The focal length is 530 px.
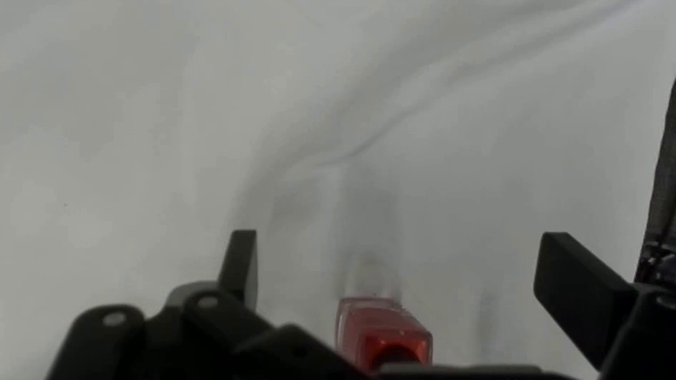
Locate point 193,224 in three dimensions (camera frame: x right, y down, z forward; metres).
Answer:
(-0.060, 0.014, 0.216)

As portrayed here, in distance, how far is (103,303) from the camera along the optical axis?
212mm

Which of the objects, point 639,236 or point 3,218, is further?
point 639,236

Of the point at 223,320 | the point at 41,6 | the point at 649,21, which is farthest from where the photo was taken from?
the point at 649,21

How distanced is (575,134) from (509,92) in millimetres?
34

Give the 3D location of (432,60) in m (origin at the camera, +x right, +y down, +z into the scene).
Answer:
(0.040, -0.055, 0.226)

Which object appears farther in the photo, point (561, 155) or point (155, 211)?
point (561, 155)

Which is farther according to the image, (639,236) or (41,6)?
(639,236)

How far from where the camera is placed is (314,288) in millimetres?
226

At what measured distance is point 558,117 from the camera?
0.769ft

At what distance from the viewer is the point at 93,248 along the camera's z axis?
210 millimetres

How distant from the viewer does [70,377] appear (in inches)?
3.49

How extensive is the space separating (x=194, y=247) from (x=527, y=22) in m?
0.170

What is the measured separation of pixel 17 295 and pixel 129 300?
4.5 cm

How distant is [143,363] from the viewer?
10.5 cm

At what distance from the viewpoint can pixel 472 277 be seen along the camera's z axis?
0.235 meters

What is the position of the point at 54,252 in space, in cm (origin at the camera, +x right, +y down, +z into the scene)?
(-11.6, 2.5, 20.8)

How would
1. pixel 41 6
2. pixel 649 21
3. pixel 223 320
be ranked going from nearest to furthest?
pixel 223 320
pixel 41 6
pixel 649 21

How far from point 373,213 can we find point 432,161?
3.4 cm

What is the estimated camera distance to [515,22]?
0.752ft

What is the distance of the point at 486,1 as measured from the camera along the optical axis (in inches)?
8.94

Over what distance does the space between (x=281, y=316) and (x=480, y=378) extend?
13.8 centimetres

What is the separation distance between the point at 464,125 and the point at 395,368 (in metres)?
0.148
